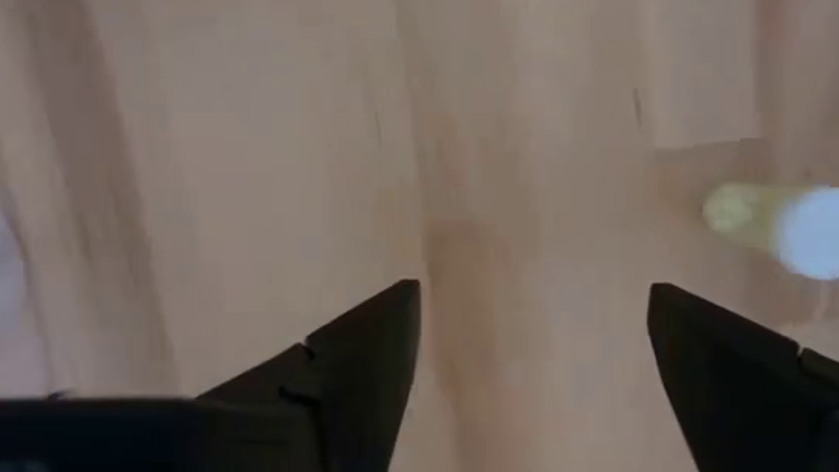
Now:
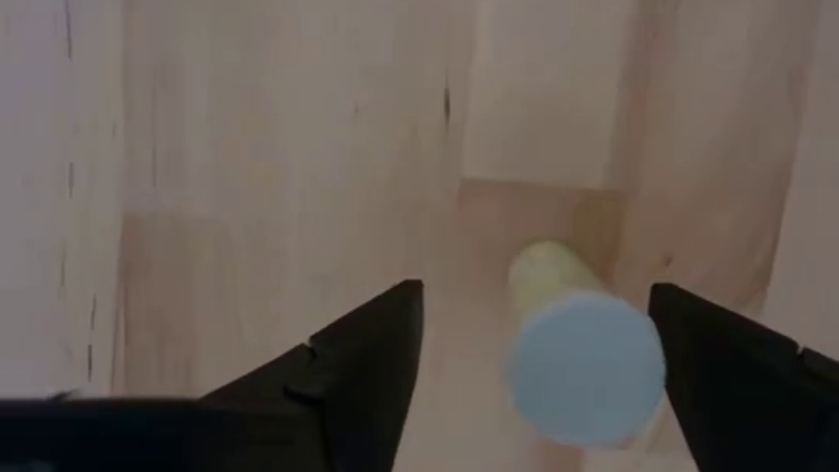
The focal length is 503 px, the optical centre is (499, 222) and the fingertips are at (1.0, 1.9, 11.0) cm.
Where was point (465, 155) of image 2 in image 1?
[655, 136]
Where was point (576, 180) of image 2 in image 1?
[734, 134]
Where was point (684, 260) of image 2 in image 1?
[820, 172]
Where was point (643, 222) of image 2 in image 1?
[786, 152]
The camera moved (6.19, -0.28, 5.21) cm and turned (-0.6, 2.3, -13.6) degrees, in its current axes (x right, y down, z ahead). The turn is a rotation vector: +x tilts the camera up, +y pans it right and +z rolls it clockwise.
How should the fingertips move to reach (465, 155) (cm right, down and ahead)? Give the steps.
Match in image 1: (655, 136)
Lens distortion: small
Corrected for the turn = (655, 136) rotated by (0.6, -2.3, 13.6) degrees = (650, 168)
Shift in x = 650 - 465 = 185 px
Pixels from centre = 650 - 499 = 151 px
Depth = (focal length × move right - pixels from centre × move ahead) / shift = (503 × 6.19 - 151 × 5.21) / 185 = (3113.57 - 786.71) / 185 = 2326.86 / 185 = 12.6 cm
Right of the camera = (x - centre x) × depth / focal length = (465 - 499) × 12.6 / 503 = -0.9 cm
Down from the camera = (y - centre y) × depth / focal length = (155 - 222) × 12.6 / 503 = -1.7 cm
Offset = (right, down, depth) - fingertips = (-0.9, -1.7, 12.6) - (1.0, 1.9, 11.0) = (-1.9, -3.6, 1.6) cm
Between the fingers? no
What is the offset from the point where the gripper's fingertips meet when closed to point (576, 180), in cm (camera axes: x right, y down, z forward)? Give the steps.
Match in image 1: (734, 134)
Lens distortion: small
Corrected for the turn = (734, 134) rotated by (0.6, -2.3, 13.6) degrees = (725, 185)
Shift in x = 725 - 576 = 149 px
Pixels from centre = 725 - 499 = 226 px
Depth = (focal length × move right - pixels from centre × move ahead) / shift = (503 × 6.19 - 226 × 5.21) / 149 = (3113.57 - 1177.46) / 149 = 1936.11 / 149 = 13.0 cm
Right of the camera = (x - centre x) × depth / focal length = (576 - 499) × 13.0 / 503 = 2.0 cm
Down from the camera = (y - centre y) × depth / focal length = (180 - 222) × 13.0 / 503 = -1.1 cm
Offset = (right, down, depth) - fingertips = (2.0, -1.1, 13.0) - (1.0, 1.9, 11.0) = (1.0, -3.0, 2.0) cm
Between the fingers? no
